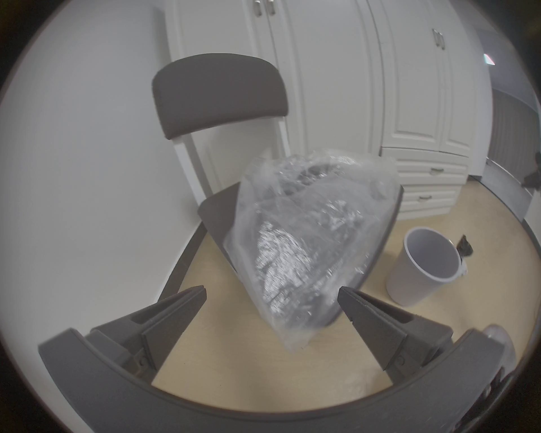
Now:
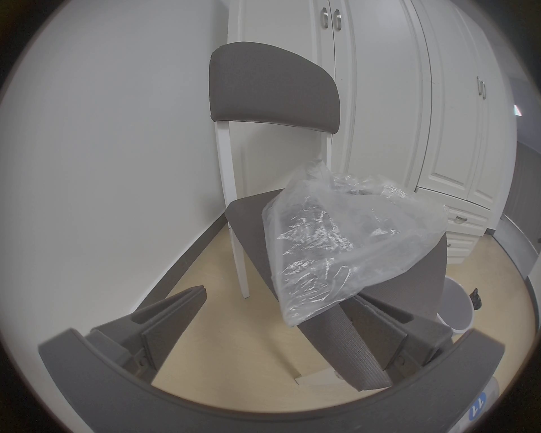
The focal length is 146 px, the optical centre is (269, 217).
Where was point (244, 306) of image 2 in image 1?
[242, 288]
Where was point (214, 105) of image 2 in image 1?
[165, 126]
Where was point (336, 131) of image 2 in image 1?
[286, 113]
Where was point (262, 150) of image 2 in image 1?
[225, 145]
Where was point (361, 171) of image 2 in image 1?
[321, 144]
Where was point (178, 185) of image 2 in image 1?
[159, 196]
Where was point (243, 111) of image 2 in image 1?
[191, 123]
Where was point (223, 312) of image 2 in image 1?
[225, 298]
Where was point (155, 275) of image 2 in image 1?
[160, 281]
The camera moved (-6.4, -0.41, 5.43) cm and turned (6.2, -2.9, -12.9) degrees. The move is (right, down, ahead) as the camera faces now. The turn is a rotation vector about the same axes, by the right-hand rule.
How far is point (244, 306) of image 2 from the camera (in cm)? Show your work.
Match in image 1: (242, 288)
Lens distortion: too large to triangulate
Depth by eye ~ 51.7 cm
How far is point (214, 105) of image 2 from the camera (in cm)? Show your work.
Match in image 1: (165, 126)
Lens distortion: too large to triangulate
Depth by eye ~ 22.2 cm
